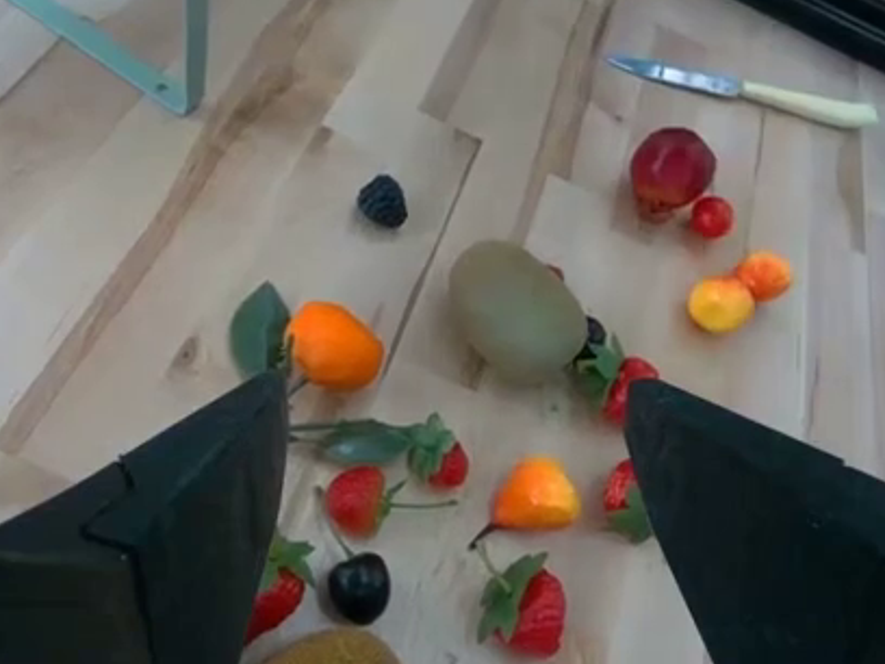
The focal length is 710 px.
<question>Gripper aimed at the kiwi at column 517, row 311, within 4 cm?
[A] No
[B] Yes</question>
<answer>[A] No</answer>
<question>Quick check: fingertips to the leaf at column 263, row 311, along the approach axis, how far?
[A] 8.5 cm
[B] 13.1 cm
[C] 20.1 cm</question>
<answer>[C] 20.1 cm</answer>
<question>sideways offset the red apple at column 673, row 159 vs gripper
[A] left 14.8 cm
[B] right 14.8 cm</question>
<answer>[B] right 14.8 cm</answer>
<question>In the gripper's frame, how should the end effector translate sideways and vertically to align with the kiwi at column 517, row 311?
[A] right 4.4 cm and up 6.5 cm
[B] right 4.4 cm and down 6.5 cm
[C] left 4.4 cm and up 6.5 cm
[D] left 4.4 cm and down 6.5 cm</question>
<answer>[B] right 4.4 cm and down 6.5 cm</answer>
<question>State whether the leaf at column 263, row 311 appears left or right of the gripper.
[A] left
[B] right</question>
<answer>[A] left</answer>
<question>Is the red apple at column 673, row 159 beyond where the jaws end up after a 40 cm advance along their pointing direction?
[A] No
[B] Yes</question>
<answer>[A] No</answer>
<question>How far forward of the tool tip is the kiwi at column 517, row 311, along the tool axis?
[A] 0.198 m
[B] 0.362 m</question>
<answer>[A] 0.198 m</answer>
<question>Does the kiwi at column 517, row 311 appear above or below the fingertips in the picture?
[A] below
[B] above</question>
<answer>[B] above</answer>
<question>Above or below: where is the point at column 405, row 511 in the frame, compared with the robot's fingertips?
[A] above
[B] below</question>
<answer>[B] below</answer>
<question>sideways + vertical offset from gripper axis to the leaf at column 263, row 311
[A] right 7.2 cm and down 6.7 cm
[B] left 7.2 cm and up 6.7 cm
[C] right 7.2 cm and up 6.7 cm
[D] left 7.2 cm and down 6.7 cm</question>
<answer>[D] left 7.2 cm and down 6.7 cm</answer>
